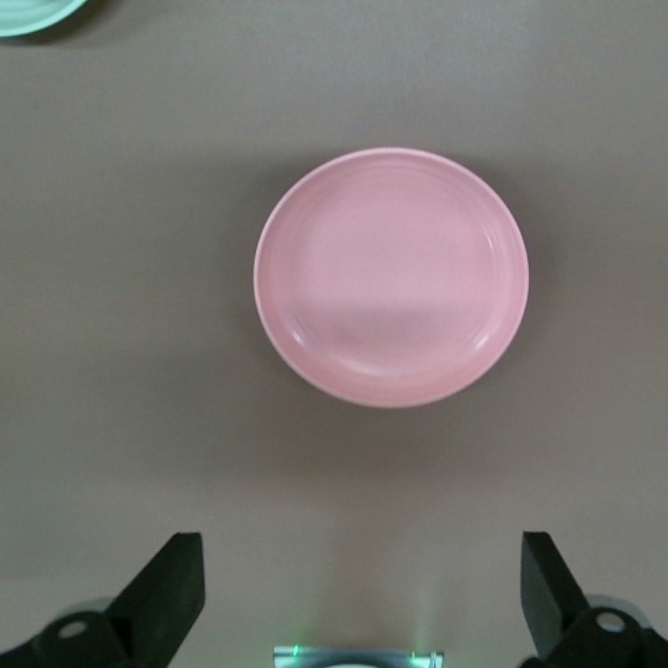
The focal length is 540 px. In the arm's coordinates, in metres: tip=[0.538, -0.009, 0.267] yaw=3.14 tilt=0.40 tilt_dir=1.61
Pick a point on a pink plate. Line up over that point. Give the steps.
Pink plate: at (391, 279)
Going straight down, the gripper lands at: (376, 255)
Offset right in the image ~ 0.011 m
Offset up in the image ~ -0.019 m
Image right, in the arm's axes = (cos(yaw), sin(yaw)) = (cos(3.14), sin(3.14)) = (-1.000, 0.002)
Image up, in the arm's axes = (-sin(yaw), cos(yaw)) = (-0.002, -1.000)
Move = offset right * image right + offset up * image up = 0.011 * (-1.000, 0.002) + (-0.019) * (-0.002, -1.000) = (-0.011, 0.019) m
New position = tip + move = (0.538, -0.009) + (-0.011, 0.019) = (0.527, 0.010) m
Distance to move = sqrt((-0.011)**2 + 0.019**2) = 0.022 m
Lined up already (within 0.02 m)? 0.022 >= 0.02, so no
